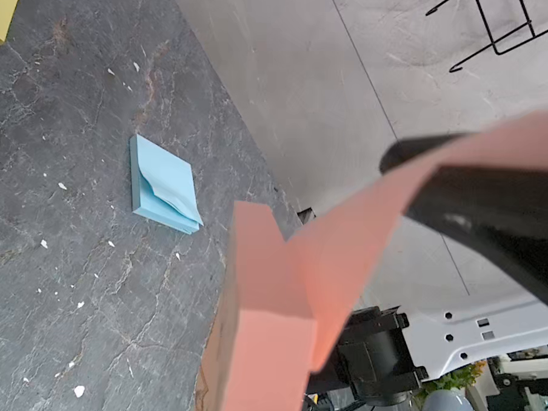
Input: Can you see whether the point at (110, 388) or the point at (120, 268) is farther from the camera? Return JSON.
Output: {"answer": "point at (120, 268)"}
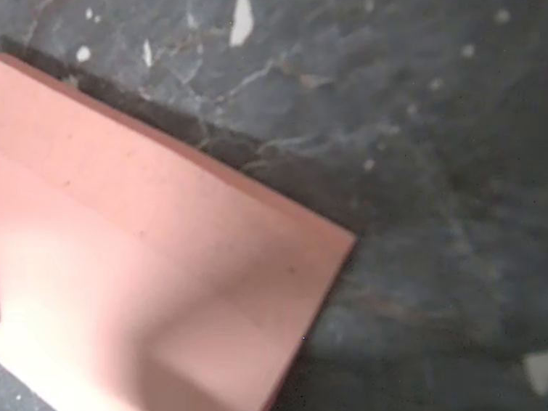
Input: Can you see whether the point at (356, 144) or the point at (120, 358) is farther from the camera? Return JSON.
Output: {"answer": "point at (120, 358)"}
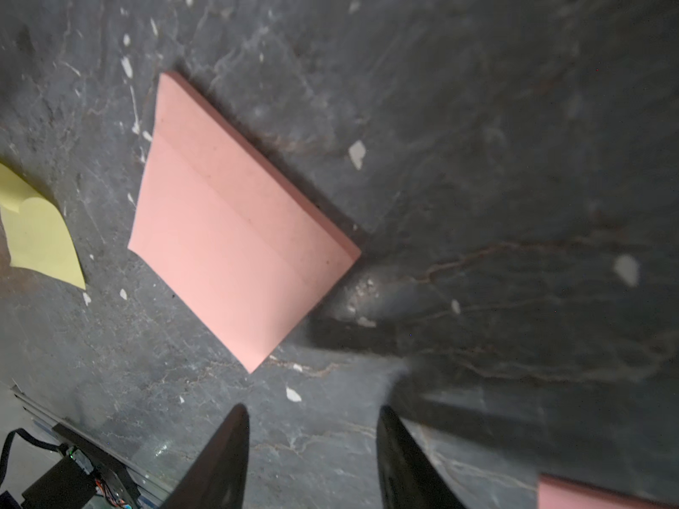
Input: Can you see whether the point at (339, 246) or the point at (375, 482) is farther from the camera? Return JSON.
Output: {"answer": "point at (375, 482)"}
